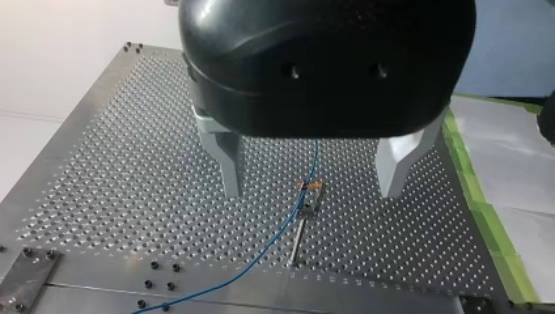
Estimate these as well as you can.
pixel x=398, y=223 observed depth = 69cm
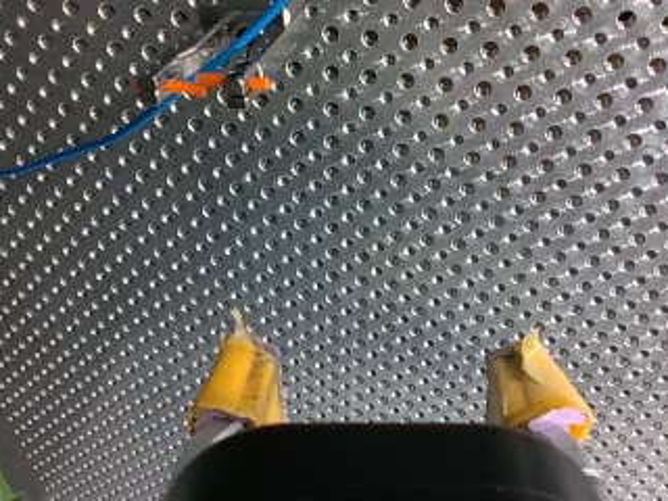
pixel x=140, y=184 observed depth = 41cm
